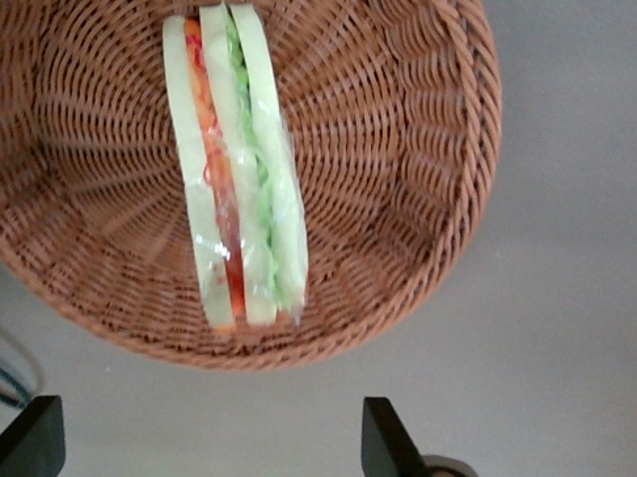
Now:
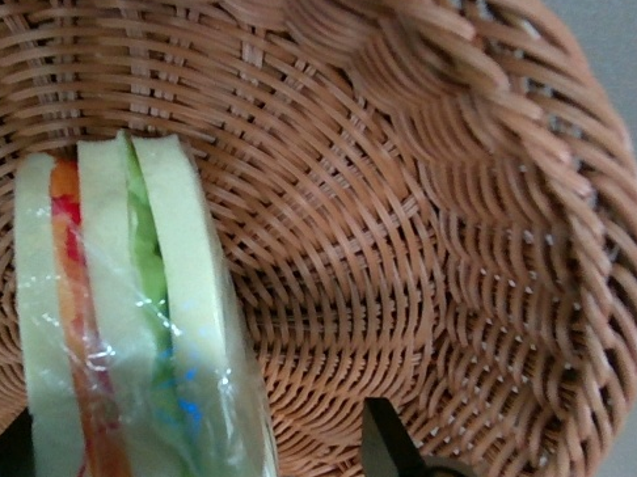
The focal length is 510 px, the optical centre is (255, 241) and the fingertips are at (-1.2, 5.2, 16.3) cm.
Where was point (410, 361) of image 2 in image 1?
[384, 171]
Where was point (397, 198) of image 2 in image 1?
[373, 53]
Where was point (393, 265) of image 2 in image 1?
[372, 98]
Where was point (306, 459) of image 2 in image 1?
[317, 255]
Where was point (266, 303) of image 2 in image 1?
[296, 122]
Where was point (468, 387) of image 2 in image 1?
[418, 180]
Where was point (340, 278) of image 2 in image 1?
[340, 105]
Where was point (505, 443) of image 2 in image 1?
[435, 207]
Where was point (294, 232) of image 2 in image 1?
[313, 72]
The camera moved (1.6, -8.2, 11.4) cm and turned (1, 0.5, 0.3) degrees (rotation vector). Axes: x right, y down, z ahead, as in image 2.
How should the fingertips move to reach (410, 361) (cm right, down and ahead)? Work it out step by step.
Match in image 1: (384, 171)
Lens distortion: small
Corrected for the turn = (384, 171) rotated by (-1, -0.5, -0.3) degrees = (379, 180)
Shift in y = 180 - 361 = -181 px
Pixels from centre = 180 - 241 = -61 px
Depth = (focal length × move down - pixels from centre × move ahead) / shift = (510 × (-8.2) - (-61) × 11.4) / (-181) = (-4182 - (-695.4)) / (-181) = -3486.6 / (-181) = 19.3 cm
Right of the camera = (x - centre x) × depth / focal length = (410 - 255) × 19.3 / 510 = 5.9 cm
Down from the camera = (y - centre y) × depth / focal length = (361 - 241) × 19.3 / 510 = 4.5 cm
From the fingertips = (right, down, depth) - fingertips = (5.9, 4.5, 19.3) - (-1.2, 5.2, 16.3) = (7.1, -0.7, 3.0) cm
Is that point where the fingertips would close? no
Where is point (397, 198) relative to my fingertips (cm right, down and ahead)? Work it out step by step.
Match in image 1: (373, 53)
Lens distortion: small
Corrected for the turn = (373, 53) rotated by (-1, -0.5, -0.3) degrees = (367, 63)
Shift in y = 63 - 198 = -135 px
Pixels from centre = 63 - 241 = -178 px
Depth = (focal length × move down - pixels from centre × move ahead) / shift = (510 × (-8.2) - (-178) × 11.4) / (-135) = (-4182 - (-2029.2)) / (-135) = -2152.8 / (-135) = 15.9 cm
Right of the camera = (x - centre x) × depth / focal length = (397 - 255) × 15.9 / 510 = 4.4 cm
Down from the camera = (y - centre y) × depth / focal length = (198 - 241) × 15.9 / 510 = -1.3 cm
From the fingertips = (right, down, depth) - fingertips = (4.4, -1.3, 15.9) - (-1.2, 5.2, 16.3) = (5.6, -6.5, -0.4) cm
Is that point where the fingertips would close? no
